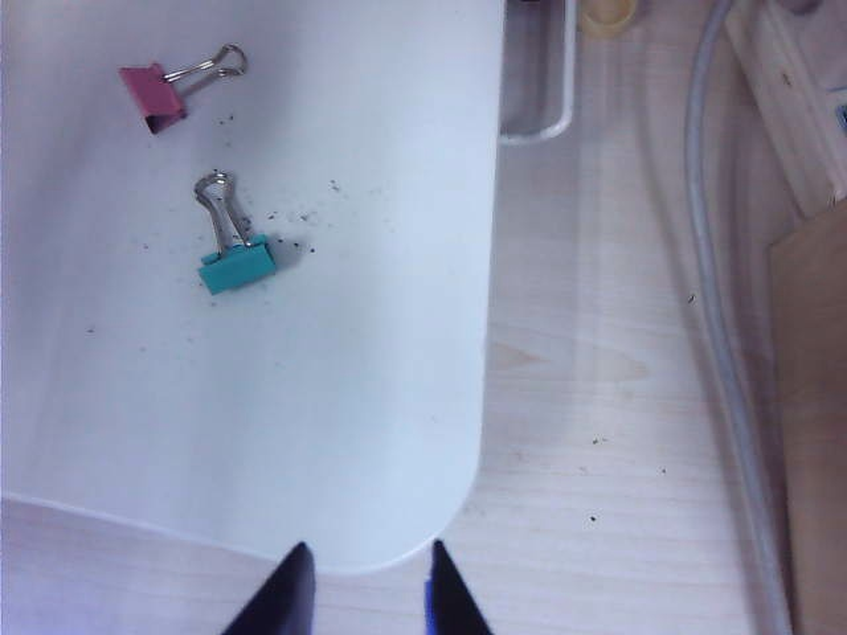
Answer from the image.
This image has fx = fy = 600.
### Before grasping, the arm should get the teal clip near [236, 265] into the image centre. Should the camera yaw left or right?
left

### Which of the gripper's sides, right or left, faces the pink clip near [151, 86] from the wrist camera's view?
left

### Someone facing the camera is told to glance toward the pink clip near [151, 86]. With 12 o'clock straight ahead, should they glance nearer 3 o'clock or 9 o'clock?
3 o'clock

